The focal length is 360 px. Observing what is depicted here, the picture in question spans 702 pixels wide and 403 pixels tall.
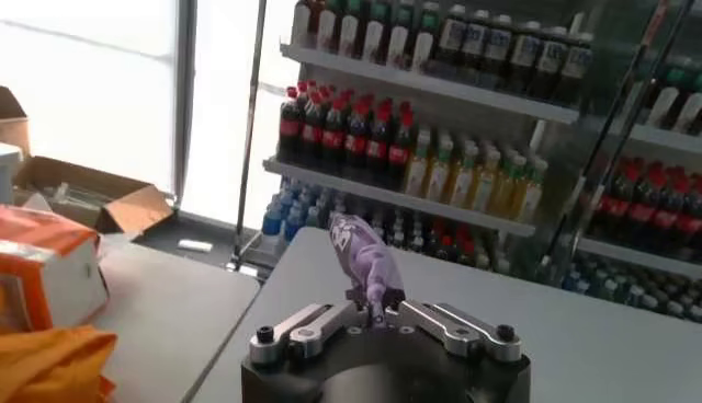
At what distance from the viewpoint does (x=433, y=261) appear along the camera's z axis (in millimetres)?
632

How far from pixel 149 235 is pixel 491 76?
5.682ft

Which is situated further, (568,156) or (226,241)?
(226,241)

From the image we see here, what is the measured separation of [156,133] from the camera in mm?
1899

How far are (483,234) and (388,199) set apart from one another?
1.479ft

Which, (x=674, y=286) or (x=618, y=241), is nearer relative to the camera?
(x=618, y=241)

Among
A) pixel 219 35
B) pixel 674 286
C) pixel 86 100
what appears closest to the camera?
pixel 674 286

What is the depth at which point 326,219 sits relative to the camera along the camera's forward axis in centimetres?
125.2

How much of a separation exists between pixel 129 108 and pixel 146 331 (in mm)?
1889

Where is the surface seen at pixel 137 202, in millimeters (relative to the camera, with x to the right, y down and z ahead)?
(-1060, -28, 1787)

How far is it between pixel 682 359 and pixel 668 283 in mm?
1004

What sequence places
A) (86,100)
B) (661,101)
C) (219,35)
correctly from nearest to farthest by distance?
(661,101) < (219,35) < (86,100)

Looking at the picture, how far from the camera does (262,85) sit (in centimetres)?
158.9

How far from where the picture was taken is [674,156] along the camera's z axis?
130.8cm

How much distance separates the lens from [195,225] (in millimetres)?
2025

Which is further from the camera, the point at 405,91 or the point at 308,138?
the point at 405,91

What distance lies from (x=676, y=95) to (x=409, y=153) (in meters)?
0.741

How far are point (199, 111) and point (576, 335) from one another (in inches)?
71.40

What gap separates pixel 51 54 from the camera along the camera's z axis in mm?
1838

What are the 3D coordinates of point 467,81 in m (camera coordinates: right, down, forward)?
(0.343, -0.370, 1.059)

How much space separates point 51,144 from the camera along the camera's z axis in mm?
2025

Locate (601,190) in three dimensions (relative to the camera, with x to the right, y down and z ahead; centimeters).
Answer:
(65.7, -4.6, 94.0)

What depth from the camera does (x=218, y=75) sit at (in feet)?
5.670
